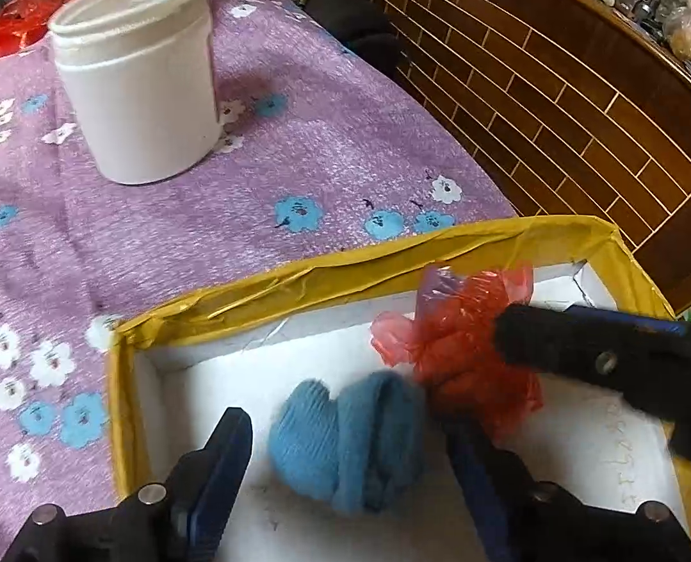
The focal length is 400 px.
Estimate the camera's range to the yellow-rimmed foam box @ (351, 271). I need it in inches. Use a full sentence. -> The range from the camera to the yellow-rimmed foam box @ (351, 271) is 5.6 in.
Where along the depth axis is the brick-patterned wooden counter @ (575, 104), counting from the camera, in inches? Use a full sentence. -> The distance between the lens and the brick-patterned wooden counter @ (575, 104) is 22.6 in.
How far is the brick-patterned wooden counter @ (575, 104) to the crumpled red plastic bag @ (463, 366), in inches? Use a full sentence. -> A straight line from the brick-patterned wooden counter @ (575, 104) to the crumpled red plastic bag @ (463, 366) would be 26.7 in long.
